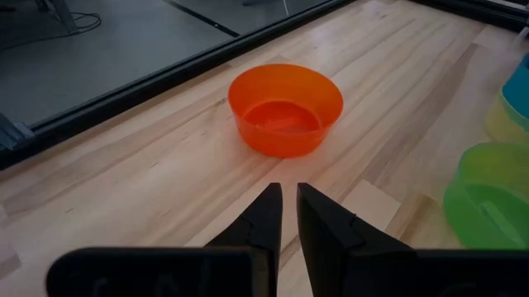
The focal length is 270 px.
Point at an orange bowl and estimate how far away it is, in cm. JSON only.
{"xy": [285, 100], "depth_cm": 33.6}
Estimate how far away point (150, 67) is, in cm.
183.7
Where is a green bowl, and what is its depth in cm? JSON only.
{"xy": [485, 201], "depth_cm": 24.8}
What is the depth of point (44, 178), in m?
0.25
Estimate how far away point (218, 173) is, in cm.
26.2
